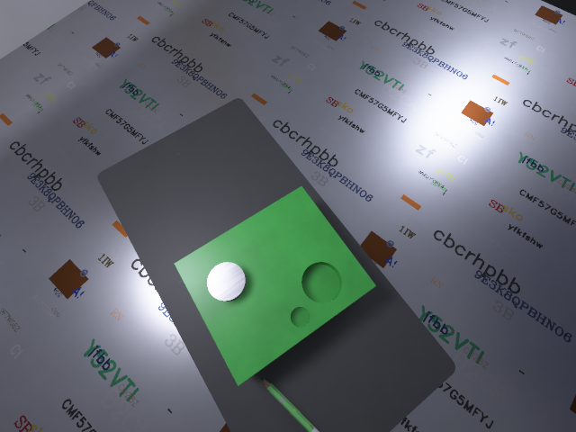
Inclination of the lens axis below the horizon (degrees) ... 71
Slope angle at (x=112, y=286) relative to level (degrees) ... 0
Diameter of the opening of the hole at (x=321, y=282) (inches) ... 2
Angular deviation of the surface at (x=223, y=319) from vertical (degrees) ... 90
